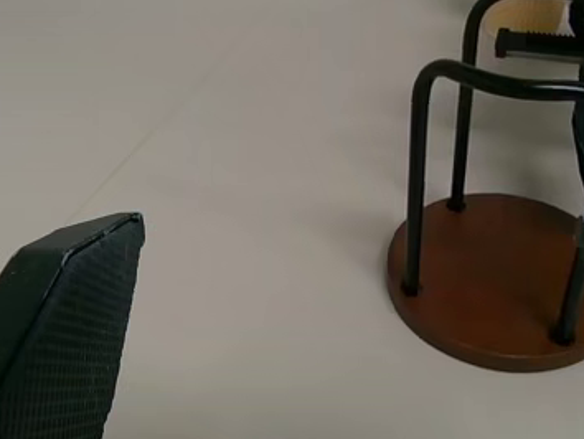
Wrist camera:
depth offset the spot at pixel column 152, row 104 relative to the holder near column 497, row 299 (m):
0.170
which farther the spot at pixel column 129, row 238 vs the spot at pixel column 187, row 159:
spot at pixel column 187, row 159
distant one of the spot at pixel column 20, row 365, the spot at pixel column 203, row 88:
spot at pixel column 203, row 88
